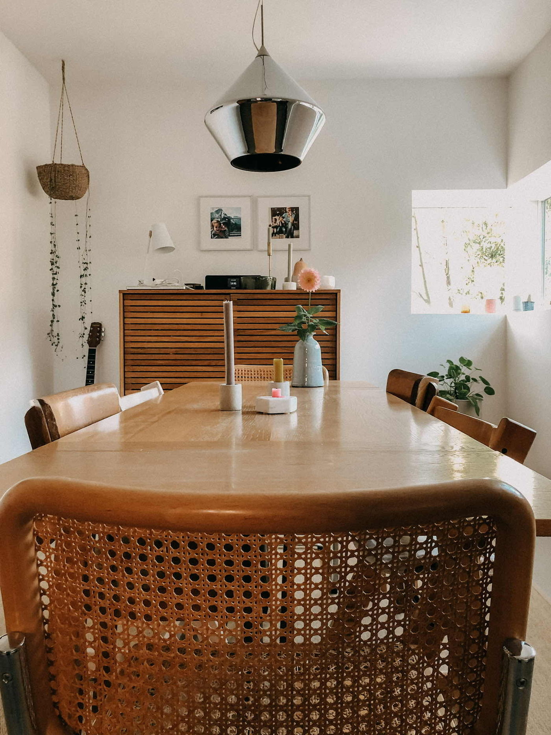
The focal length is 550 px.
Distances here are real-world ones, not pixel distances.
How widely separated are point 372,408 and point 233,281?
2.88m

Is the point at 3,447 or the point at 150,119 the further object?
the point at 150,119

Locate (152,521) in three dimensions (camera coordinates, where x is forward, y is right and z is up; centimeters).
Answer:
(41, -9, -11)

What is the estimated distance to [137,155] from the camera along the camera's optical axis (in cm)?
482

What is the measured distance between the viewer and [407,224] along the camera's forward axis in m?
4.82

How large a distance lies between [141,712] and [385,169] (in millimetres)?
4921

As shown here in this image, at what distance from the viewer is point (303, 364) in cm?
231

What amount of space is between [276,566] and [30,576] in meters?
0.21

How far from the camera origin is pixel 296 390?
2246mm

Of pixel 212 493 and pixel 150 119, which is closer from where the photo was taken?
pixel 212 493

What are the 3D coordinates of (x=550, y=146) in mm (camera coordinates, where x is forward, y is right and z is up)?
(3900, 1948, 1567)

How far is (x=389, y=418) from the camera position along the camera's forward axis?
1471 millimetres

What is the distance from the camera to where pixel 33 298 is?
4.51 meters

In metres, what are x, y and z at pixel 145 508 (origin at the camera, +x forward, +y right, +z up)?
(0.40, -0.10, -0.10)

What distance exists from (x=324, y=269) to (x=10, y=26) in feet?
9.68

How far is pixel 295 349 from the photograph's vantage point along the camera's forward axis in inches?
90.6

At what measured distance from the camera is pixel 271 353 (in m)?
4.38

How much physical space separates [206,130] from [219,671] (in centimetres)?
494

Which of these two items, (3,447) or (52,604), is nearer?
(52,604)

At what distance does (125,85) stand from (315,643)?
208 inches

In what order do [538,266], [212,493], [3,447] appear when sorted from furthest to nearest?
[538,266] > [3,447] > [212,493]

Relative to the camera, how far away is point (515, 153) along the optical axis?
4.57 metres

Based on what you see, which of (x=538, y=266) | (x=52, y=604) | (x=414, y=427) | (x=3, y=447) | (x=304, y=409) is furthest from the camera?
(x=538, y=266)
